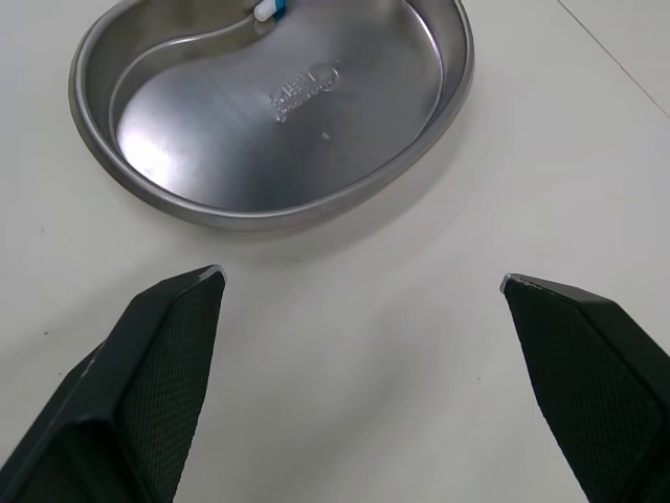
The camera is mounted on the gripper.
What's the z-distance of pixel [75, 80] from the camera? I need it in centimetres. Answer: It's 14.4 centimetres away.
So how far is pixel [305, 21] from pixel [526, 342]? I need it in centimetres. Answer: Estimated: 18.1 centimetres.
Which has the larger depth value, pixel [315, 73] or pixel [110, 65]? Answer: Pixel [315, 73] lies farther out.
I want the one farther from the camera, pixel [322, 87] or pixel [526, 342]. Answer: It's pixel [322, 87].
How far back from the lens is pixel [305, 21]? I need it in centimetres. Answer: Pixel [305, 21] sits about 19.9 centimetres away.
